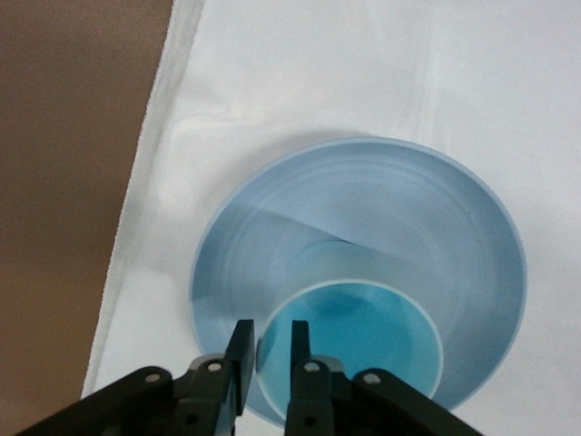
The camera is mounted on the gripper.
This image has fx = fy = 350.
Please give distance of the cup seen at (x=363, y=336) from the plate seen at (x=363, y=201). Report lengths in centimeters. Approx. 7.9 centimeters
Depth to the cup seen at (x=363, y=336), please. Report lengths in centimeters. Approx. 20.4 centimeters
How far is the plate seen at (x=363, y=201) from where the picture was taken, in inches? Approx. 8.2 inches
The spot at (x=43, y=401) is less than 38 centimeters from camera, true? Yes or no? Yes
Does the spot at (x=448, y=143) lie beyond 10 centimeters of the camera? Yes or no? Yes
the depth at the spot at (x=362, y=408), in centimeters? Approx. 10.5 centimeters
